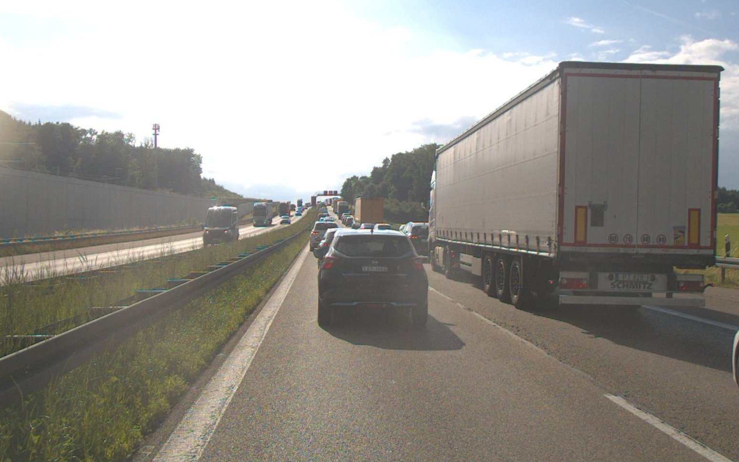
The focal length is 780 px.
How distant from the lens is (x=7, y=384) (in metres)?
4.55

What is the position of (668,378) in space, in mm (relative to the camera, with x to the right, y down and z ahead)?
(3101, 1458, 8143)

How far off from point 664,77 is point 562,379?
20.7 ft

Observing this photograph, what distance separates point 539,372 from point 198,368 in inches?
143

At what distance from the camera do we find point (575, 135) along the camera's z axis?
12279 millimetres

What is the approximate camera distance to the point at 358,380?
773 cm

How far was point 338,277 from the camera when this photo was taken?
11721 mm

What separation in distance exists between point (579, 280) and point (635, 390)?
195 inches

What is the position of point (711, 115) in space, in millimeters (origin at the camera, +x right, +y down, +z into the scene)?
(5411, -1743, 12392)

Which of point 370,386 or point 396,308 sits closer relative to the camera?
point 370,386

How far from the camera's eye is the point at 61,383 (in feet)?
18.0

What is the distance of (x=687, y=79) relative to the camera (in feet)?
40.5

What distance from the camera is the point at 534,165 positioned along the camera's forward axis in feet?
46.0

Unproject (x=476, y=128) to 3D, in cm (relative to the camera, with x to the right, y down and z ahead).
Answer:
(265, -241, 1919)

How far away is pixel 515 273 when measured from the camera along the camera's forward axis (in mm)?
15496

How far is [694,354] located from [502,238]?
673 centimetres

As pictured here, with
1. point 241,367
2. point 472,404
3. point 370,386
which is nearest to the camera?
point 472,404

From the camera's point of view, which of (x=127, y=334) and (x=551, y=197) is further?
(x=551, y=197)

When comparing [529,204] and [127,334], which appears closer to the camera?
[127,334]

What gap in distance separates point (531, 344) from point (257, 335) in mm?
3752

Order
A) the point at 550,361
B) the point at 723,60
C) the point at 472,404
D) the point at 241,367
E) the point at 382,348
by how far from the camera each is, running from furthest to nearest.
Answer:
1. the point at 723,60
2. the point at 382,348
3. the point at 550,361
4. the point at 241,367
5. the point at 472,404

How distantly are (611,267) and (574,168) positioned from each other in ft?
11.1

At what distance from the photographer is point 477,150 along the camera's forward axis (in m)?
19.2
